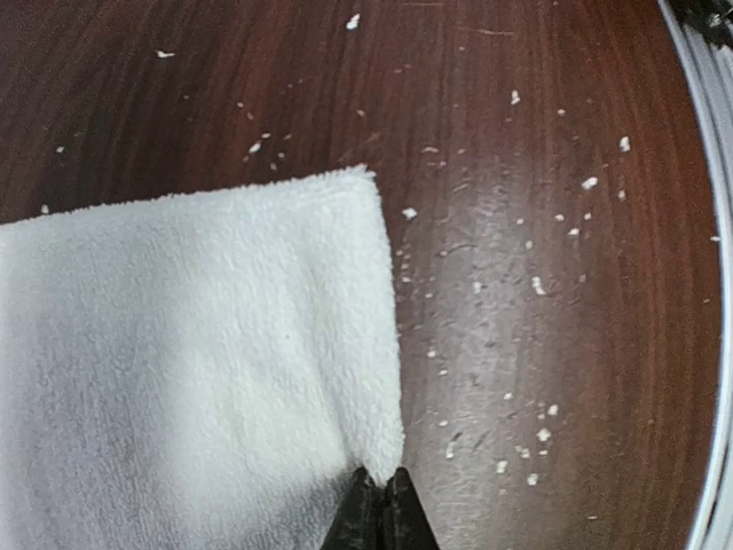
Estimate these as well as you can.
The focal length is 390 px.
Operator: Which is more close to camera, point x=252, y=450 or point x=558, y=434?
Robot: point x=252, y=450
Operator: Q: distance between point x=55, y=407 and point x=591, y=220?
Robot: 18.1 cm
Operator: From the camera's viewpoint, is point x=46, y=232 closer in than point x=591, y=220? Return a boolean.
Robot: true
Operator: Estimate the camera's range to point x=55, y=407.
Robot: 7.9 cm
Operator: In this picture, how far from the camera is point x=401, y=256?
Robot: 10.8 cm
Operator: How far from point x=46, y=232 is point x=252, y=450?
Robot: 9.3 cm
Operator: Straight-line distance, point x=401, y=256 to point x=428, y=92?
Robot: 5.8 cm
